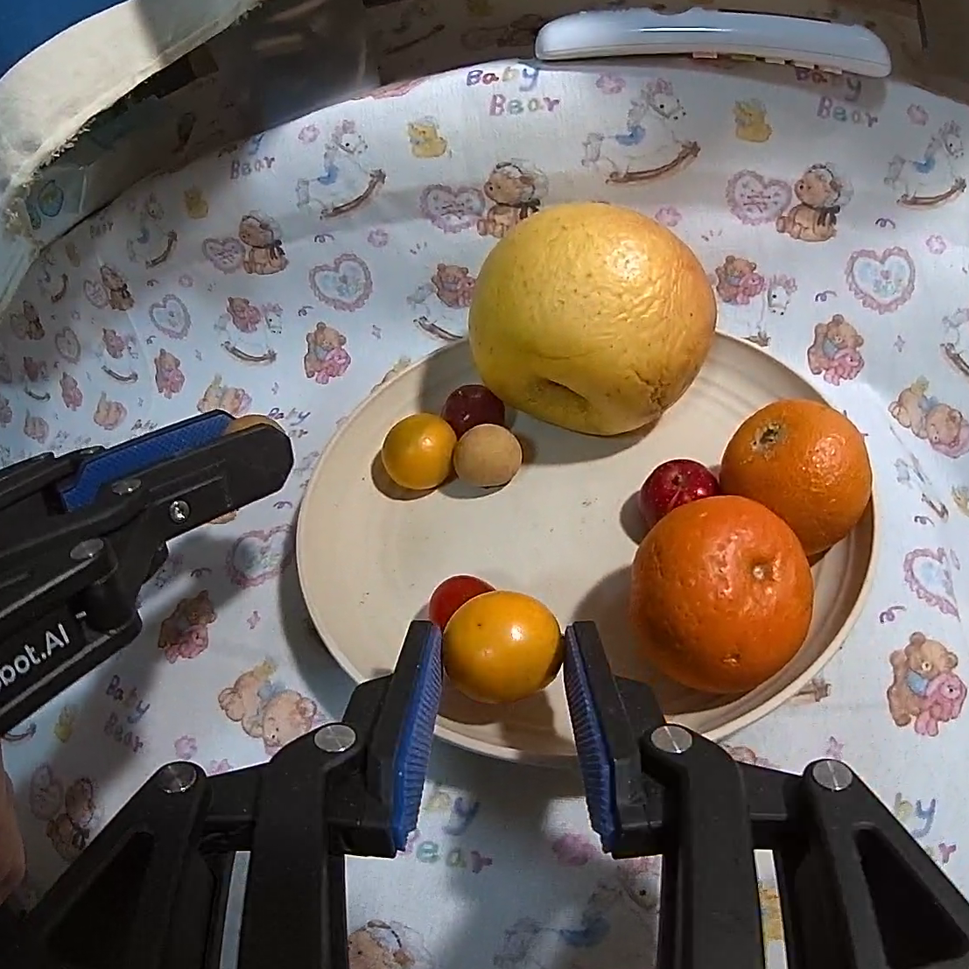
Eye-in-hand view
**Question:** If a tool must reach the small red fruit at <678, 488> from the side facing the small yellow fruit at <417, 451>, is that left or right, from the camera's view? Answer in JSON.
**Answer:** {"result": "left"}

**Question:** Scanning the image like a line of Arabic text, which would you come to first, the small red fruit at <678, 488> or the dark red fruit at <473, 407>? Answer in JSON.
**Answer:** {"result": "the small red fruit"}

